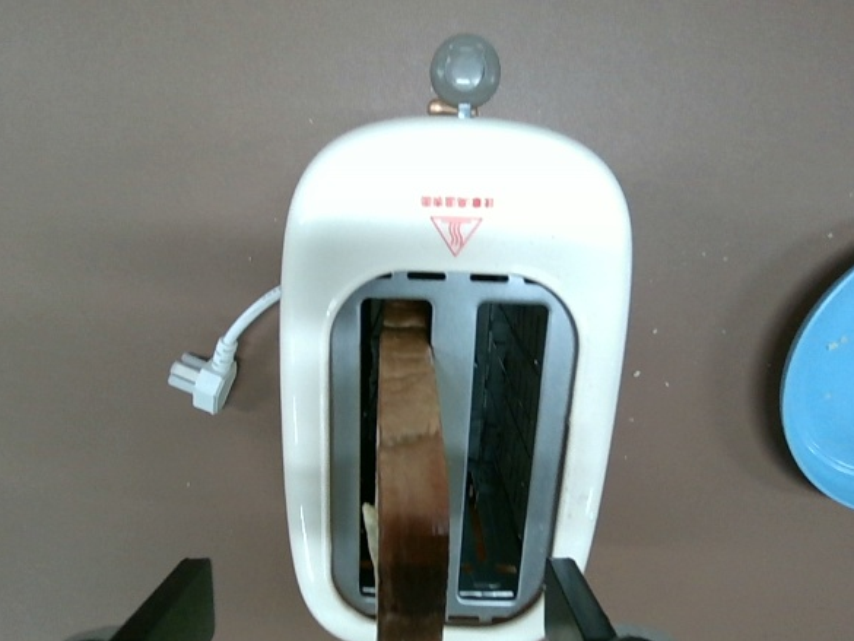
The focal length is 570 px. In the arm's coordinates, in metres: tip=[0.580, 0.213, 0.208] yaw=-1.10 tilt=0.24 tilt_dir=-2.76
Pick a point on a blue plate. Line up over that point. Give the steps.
Blue plate: at (831, 373)
Spot straight below the gripper: (380, 570)
Error right in the image ≈ 0.277 m
Error up in the image ≈ -0.020 m, after correcting for the viewing angle (in raw pixels, the point is above the landing spot)
Image right, in the arm's axes = (cos(yaw), sin(yaw)) = (cos(-1.10), sin(-1.10)) = (0.454, -0.891)
Image up, in the arm's axes = (-sin(yaw), cos(yaw)) = (0.891, 0.454)
Move = error right × image right + error up × image up = 0.277 × (0.454, -0.891) + (-0.020) × (0.891, 0.454) = (0.108, -0.256) m
Target = tip + move = (0.580, 0.213) + (0.108, -0.256) = (0.688, -0.043) m
Length of the move = √(0.108² + (-0.256)²) = 0.278 m
Already lined up (within 0.02 m)? 0.278 ≥ 0.02, so no
